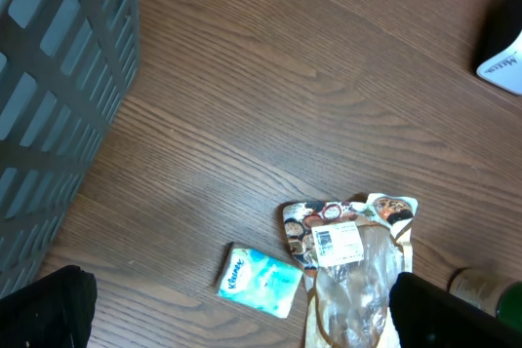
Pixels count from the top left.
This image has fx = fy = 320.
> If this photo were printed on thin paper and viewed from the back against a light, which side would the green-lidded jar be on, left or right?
left
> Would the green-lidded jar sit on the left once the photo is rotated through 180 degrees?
yes
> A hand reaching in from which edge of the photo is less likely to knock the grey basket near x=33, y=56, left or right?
right
